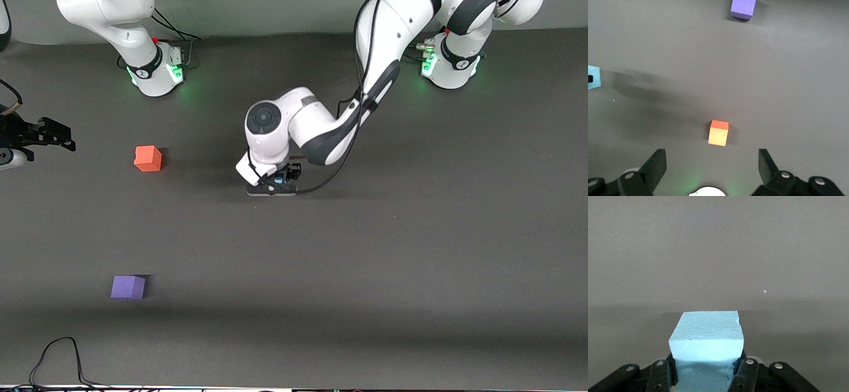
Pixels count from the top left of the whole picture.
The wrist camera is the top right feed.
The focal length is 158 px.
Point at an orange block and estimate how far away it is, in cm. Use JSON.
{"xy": [719, 133], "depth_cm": 52.6}
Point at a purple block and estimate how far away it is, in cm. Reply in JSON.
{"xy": [743, 9], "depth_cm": 42.5}
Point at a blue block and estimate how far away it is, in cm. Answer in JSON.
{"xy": [593, 76], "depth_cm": 53.1}
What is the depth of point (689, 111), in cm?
57.7
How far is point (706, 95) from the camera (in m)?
0.56
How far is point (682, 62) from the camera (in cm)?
53.2
